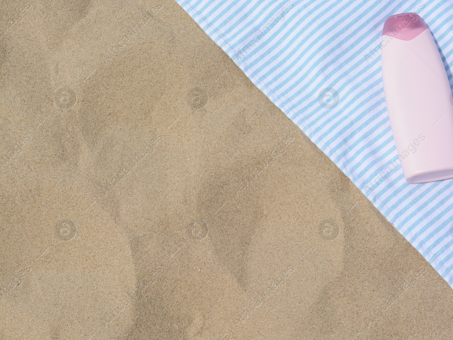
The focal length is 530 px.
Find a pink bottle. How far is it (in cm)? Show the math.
Pixel: (419, 101)
Opposite edges: (400, 14), (435, 180)
Size in the image = √((435 - 400)² + (180 - 14)²) = 170 px
True size ≈ 18.8 cm
Depth = focal length · true size / size in the image = 530 · 18.8 / 170 = 58.6 cm
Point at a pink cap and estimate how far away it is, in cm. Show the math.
Pixel: (404, 26)
Opposite edges: (382, 29), (425, 24)
Size in the image = √((425 - 382)² + (29 - 24)²) = 43 px
True size ≈ 4.9 cm
Depth = focal length · true size / size in the image = 530 · 4.9 / 43 = 60.4 cm
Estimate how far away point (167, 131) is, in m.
0.670
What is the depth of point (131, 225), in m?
0.662
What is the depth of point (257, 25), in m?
0.649
